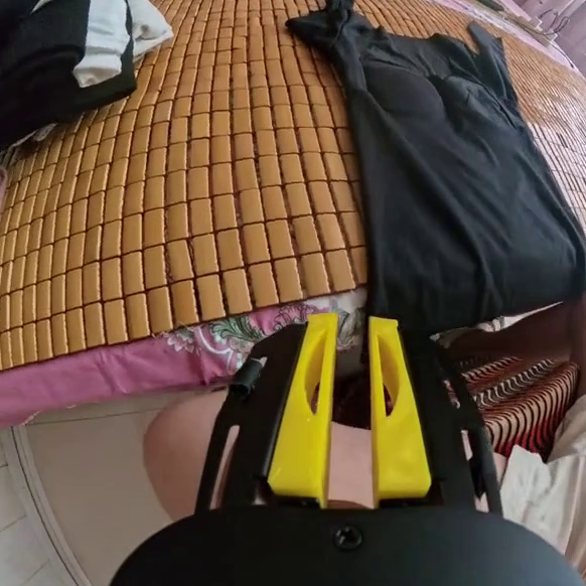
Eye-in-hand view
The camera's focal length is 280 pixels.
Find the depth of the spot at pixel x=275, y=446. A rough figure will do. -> Around 7 cm.
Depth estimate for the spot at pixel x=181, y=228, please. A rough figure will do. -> 29 cm from the camera.
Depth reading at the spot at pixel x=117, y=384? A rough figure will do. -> Around 27 cm.
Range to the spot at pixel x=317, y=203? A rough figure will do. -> The spot at pixel x=317, y=203 sits about 30 cm away.
